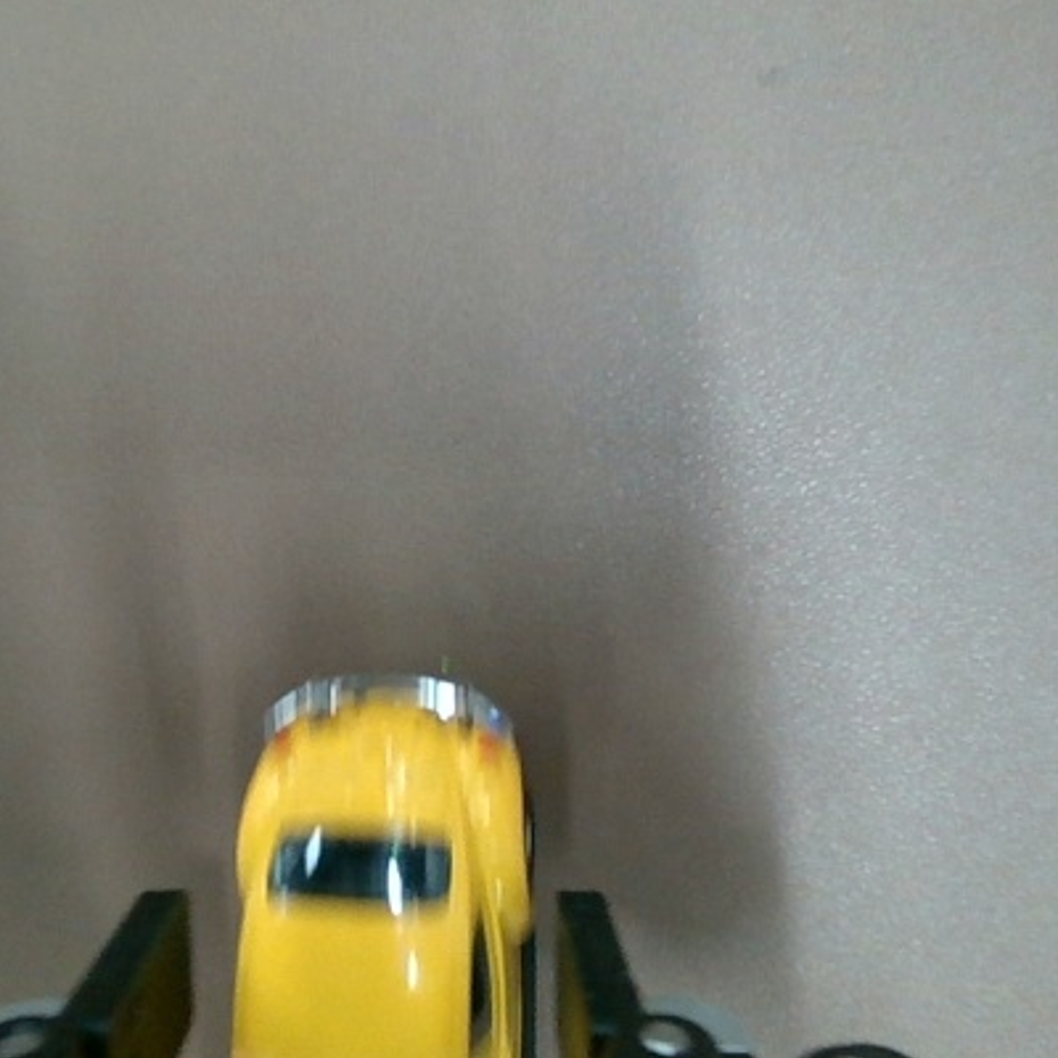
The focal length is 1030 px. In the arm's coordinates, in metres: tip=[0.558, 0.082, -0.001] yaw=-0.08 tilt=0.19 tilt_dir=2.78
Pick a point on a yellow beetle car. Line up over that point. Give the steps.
Yellow beetle car: pixel (382, 1014)
Where the gripper would land: (369, 938)
Error right in the image ≈ 0.011 m
Error up in the image ≈ 0.006 m, after correcting for the viewing angle (in raw pixels, the point is below the landing spot)
Image right, in the arm's axes = (cos(yaw), sin(yaw)) = (cos(-0.08), sin(-0.08)) = (0.997, -0.080)
Image up, in the arm's axes = (-sin(yaw), cos(yaw)) = (0.080, 0.997)
Move = error right × image right + error up × image up = 0.011 × (0.997, -0.080) + 0.006 × (0.080, 0.997) = (0.011, 0.005) m
New position = tip + move = (0.558, 0.082) + (0.011, 0.005) = (0.569, 0.087) m
Length of the move = √(0.011² + 0.005²) = 0.012 m
Lined up before the move (within 0.02 m)? 0.012 < 0.02, so yes
